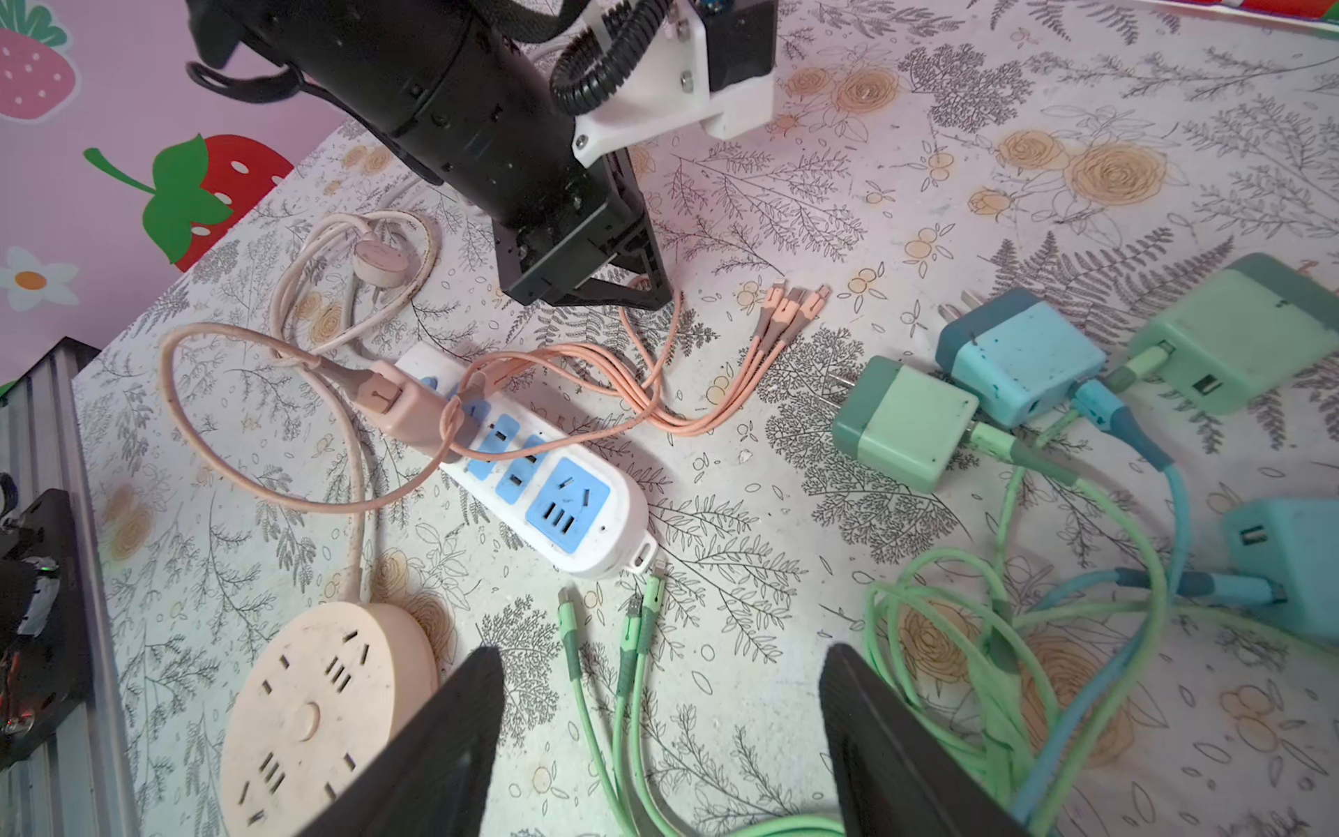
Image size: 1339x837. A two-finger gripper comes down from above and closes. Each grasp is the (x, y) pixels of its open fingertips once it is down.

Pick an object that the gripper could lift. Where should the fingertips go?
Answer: [[831, 390], [976, 496]]

